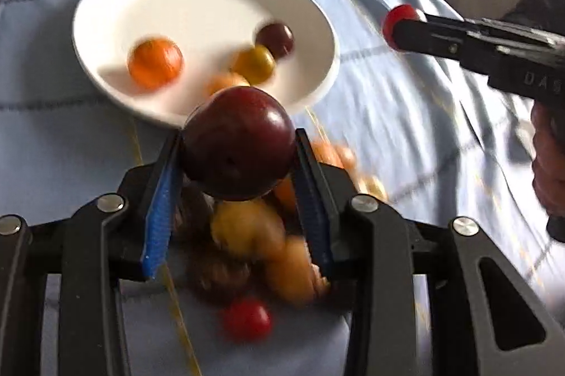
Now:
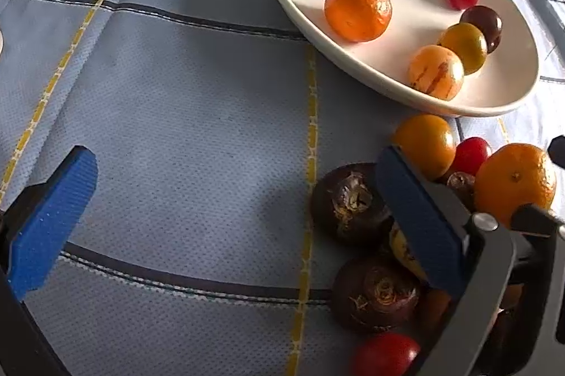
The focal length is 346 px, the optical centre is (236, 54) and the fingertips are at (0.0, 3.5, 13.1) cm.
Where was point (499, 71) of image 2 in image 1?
[300, 67]
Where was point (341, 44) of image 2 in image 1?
[148, 94]
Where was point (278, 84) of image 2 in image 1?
[108, 141]
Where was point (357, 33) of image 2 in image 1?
[155, 84]
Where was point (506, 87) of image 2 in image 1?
[305, 80]
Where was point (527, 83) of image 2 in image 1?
[323, 72]
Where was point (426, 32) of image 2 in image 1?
[223, 57]
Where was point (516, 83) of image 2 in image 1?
[312, 75]
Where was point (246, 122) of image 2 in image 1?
[93, 178]
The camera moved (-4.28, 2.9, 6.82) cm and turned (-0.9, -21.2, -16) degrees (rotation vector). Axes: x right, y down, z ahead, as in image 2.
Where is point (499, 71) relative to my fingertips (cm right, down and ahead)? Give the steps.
Same point in image 1: (300, 67)
Lens distortion: too large to triangulate
Depth by eye ≈ 22.4 cm
Right of the camera ≈ 21.7 cm
Down from the camera ≈ 1.4 cm
Offset = (right, down, depth) - fingertips = (21.7, 1.4, 22.4) - (0.0, 3.5, 13.1) = (21.7, -2.1, 9.3) cm
Between the fingers? no
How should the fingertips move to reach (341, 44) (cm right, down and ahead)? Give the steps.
Same point in image 1: (148, 94)
Lens distortion: too large to triangulate
Depth by eye ≈ 22.7 cm
Right of the camera ≈ 7.1 cm
Down from the camera ≈ -0.7 cm
Offset = (right, down, depth) - fingertips = (7.1, -0.7, 22.7) - (0.0, 3.5, 13.1) = (7.1, -4.2, 9.6) cm
Between the fingers? no
